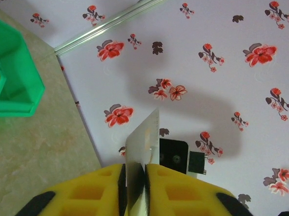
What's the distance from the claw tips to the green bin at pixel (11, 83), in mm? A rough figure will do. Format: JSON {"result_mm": 406}
